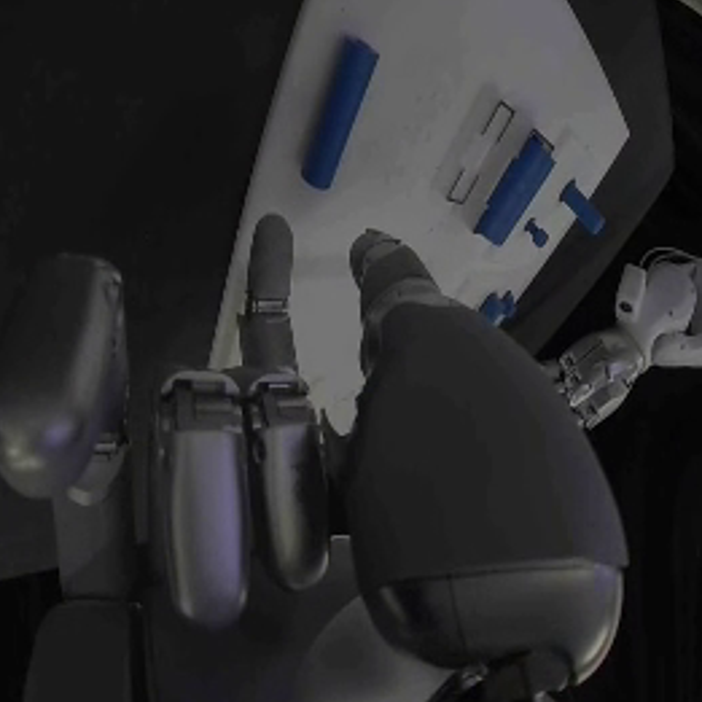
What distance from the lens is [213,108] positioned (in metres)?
0.115

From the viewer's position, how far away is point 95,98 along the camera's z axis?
0.293 ft

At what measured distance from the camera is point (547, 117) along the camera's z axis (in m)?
0.213

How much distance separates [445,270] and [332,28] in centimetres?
18.2

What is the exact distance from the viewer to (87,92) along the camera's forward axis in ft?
0.284

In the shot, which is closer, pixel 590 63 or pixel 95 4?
pixel 95 4

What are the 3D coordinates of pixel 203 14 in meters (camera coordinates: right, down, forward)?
(-0.047, -0.087, 0.091)

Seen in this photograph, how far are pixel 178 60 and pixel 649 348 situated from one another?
550mm

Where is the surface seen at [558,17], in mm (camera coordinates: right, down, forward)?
(124, -153, 158)

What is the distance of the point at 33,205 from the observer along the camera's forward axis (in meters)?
0.098

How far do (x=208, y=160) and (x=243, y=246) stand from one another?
1.60 inches

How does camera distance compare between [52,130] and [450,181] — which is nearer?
[52,130]

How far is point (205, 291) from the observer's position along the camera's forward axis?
174 mm

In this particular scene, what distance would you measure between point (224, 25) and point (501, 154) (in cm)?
17.1

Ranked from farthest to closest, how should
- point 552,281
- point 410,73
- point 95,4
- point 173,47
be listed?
point 552,281 → point 410,73 → point 173,47 → point 95,4

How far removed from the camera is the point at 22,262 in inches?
4.26

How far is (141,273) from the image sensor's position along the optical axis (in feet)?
0.477

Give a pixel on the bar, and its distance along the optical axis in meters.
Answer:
[337, 111], 0.126 meters
